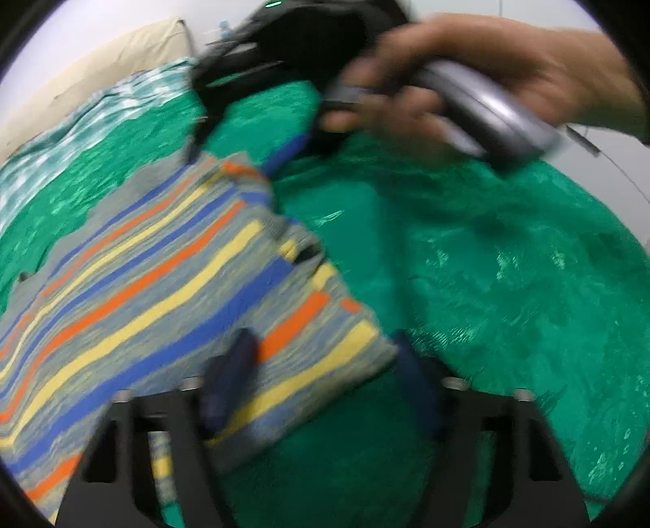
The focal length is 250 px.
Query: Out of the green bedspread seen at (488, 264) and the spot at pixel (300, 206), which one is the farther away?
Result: The spot at pixel (300, 206).
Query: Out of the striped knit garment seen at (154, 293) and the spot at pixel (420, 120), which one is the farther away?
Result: The striped knit garment seen at (154, 293).
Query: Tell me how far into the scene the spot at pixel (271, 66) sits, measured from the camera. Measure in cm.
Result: 9.5 centimetres.
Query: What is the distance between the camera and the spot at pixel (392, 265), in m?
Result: 0.122 metres.
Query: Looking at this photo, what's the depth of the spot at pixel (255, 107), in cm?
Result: 29.0 centimetres.
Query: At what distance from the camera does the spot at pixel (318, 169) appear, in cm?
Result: 17.4 centimetres.
